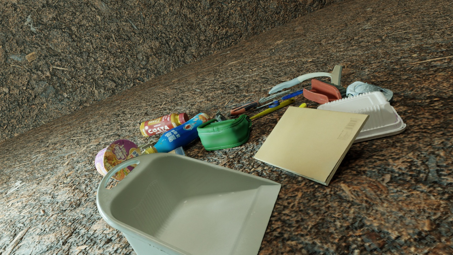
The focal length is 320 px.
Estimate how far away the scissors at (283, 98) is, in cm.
97.7
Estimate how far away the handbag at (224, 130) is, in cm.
86.9
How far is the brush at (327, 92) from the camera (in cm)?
85.3
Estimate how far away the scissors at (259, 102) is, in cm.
102.0
